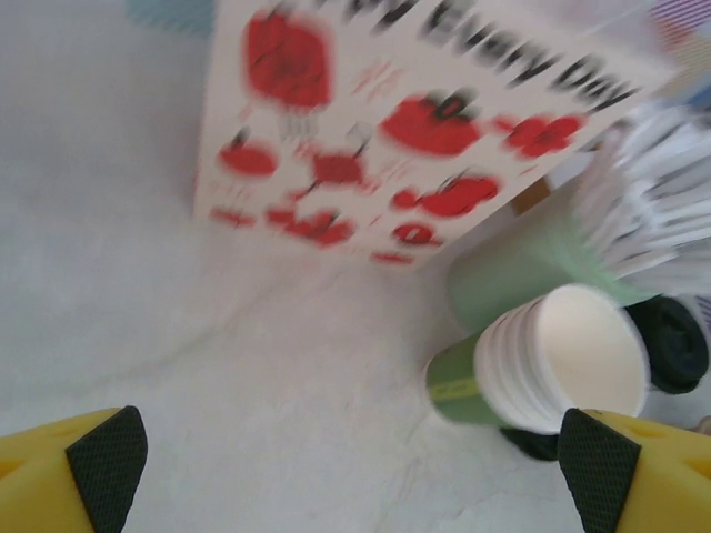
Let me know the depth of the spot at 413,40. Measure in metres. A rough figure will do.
0.19 m.

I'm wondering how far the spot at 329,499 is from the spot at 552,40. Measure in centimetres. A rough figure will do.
32 cm.

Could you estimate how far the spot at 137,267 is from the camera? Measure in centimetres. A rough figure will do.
33 cm.

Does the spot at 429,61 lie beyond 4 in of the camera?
Yes.

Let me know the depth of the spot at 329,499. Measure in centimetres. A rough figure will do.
32 cm.

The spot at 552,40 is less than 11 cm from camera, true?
No.

